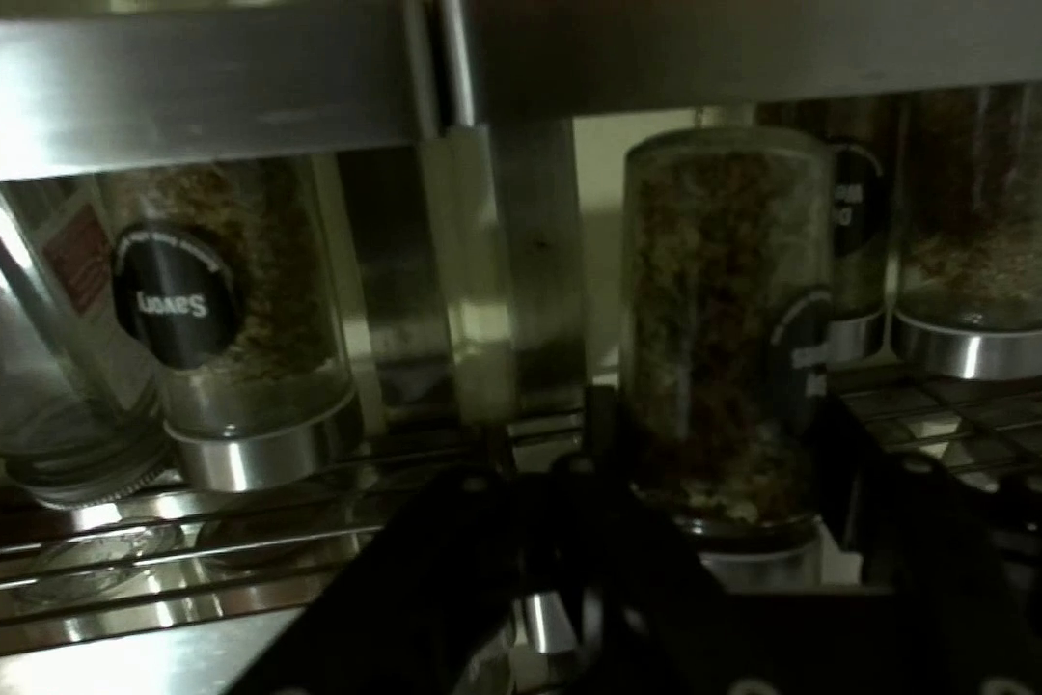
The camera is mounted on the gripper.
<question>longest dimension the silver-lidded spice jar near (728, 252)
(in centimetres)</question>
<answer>8.2</answer>
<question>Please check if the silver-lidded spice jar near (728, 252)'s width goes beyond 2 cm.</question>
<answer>yes</answer>
